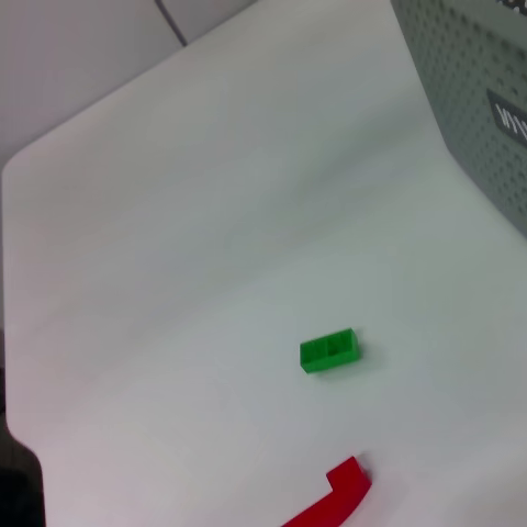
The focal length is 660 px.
Actual length of the green block, please. Use inches. Digits only.

1.4

How wide is the green block where the fingers would close on it? Use inches. Digits only.

0.7

